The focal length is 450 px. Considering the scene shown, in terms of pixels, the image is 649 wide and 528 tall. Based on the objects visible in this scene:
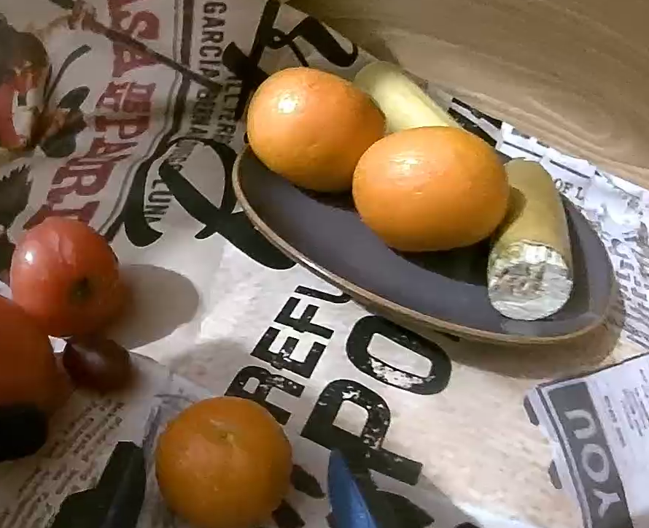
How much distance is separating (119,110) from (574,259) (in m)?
0.279

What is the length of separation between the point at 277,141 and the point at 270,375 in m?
0.100

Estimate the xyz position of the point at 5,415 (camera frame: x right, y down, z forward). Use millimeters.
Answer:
(-84, 38, 93)

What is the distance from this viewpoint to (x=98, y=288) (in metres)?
0.143

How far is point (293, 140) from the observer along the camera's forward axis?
188mm

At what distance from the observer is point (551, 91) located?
273mm

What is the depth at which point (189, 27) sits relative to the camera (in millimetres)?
233

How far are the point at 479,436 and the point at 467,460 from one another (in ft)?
0.035

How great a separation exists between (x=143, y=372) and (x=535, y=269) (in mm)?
146

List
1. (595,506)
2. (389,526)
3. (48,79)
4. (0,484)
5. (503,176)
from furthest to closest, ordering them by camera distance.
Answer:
(48,79) > (503,176) > (595,506) > (0,484) > (389,526)

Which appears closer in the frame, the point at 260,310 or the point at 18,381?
the point at 18,381

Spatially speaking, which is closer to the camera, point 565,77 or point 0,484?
point 0,484

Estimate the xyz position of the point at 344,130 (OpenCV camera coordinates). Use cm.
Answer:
(1.0, -5.7, 18.6)

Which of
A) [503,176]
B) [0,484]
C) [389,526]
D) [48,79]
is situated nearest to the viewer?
[389,526]

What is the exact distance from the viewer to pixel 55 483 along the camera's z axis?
10.6 cm

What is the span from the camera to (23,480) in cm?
10.4

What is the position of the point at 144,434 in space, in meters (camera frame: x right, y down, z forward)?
(-0.056, 0.054, 0.127)

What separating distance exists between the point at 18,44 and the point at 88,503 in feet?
1.025

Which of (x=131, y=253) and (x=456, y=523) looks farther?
(x=131, y=253)

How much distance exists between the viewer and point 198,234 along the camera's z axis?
20.0cm

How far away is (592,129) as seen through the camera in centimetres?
27.1

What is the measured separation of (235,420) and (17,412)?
2.44 inches

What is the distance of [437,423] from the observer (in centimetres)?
14.3
